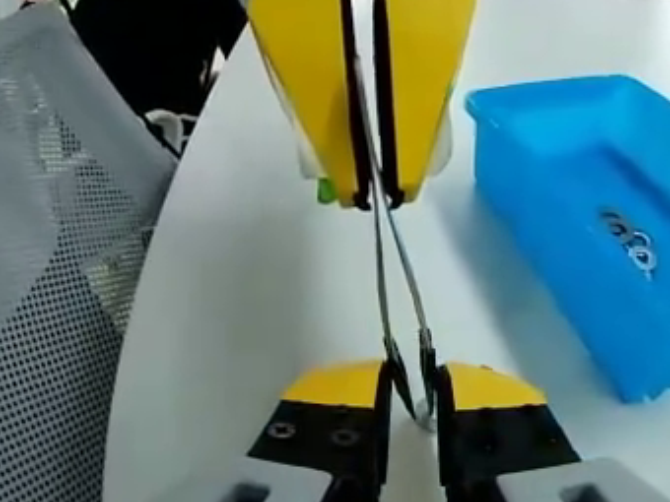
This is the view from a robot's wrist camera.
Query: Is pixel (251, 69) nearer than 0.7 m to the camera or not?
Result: yes
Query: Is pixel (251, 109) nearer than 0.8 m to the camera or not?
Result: yes
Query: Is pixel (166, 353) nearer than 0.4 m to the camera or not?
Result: yes
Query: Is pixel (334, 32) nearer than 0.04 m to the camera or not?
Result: no
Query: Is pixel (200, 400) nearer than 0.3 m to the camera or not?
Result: yes
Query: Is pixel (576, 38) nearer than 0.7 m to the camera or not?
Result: yes
